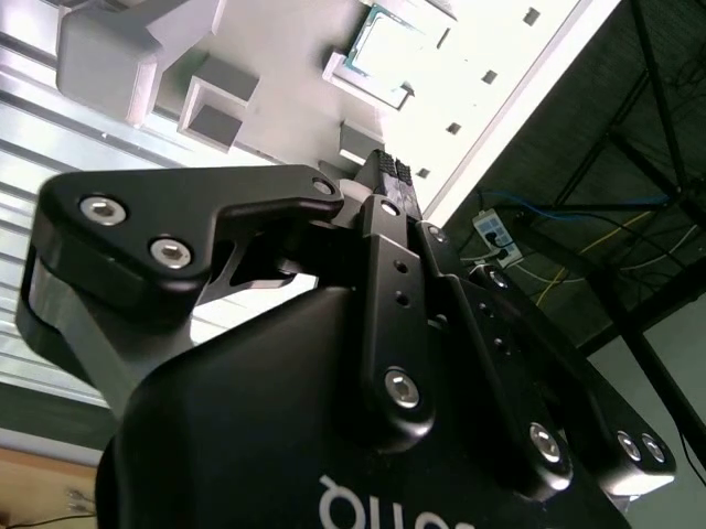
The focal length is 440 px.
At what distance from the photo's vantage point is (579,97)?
1.106 m

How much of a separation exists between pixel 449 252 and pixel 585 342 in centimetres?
182.9

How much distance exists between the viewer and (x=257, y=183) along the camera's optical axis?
105 mm

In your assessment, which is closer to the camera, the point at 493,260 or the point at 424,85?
the point at 424,85

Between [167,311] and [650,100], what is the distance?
4.459 feet

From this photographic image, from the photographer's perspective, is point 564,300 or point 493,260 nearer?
point 493,260

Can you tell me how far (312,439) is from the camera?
0.063 m

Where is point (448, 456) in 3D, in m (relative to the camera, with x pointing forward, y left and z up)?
(0.073, -0.016, -0.033)

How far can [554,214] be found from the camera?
49.65 inches

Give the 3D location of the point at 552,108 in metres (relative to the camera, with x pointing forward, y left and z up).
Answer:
(1.125, -0.522, 0.401)

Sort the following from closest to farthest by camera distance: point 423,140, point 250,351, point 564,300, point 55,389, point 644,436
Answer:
point 250,351 → point 644,436 → point 423,140 → point 55,389 → point 564,300

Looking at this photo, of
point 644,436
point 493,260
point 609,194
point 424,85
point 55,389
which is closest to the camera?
point 644,436

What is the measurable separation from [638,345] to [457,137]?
1148 mm

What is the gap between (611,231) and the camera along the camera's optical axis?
136.0 cm

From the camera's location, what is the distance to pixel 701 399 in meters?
1.075

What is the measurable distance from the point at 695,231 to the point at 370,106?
152.7 cm

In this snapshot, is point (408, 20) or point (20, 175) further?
point (20, 175)

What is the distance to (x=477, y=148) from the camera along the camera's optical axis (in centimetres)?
31.7

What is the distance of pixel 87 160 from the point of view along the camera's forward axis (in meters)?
0.324

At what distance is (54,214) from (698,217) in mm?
1167

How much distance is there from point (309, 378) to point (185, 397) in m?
0.020

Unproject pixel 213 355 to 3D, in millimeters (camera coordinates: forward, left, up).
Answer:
(66, 21, -14)

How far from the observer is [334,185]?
0.404ft
